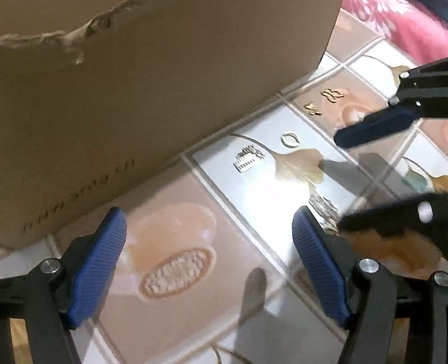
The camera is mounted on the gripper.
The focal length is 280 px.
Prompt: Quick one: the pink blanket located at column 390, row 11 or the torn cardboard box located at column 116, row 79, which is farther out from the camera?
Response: The pink blanket

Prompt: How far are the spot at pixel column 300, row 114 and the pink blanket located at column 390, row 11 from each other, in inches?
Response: 12.2 in

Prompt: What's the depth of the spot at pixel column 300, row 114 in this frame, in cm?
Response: 21.0 cm

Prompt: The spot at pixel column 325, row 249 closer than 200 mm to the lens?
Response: Yes

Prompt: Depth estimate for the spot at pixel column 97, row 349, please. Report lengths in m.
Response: 0.112 m

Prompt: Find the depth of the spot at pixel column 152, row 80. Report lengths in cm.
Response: 11.1 cm

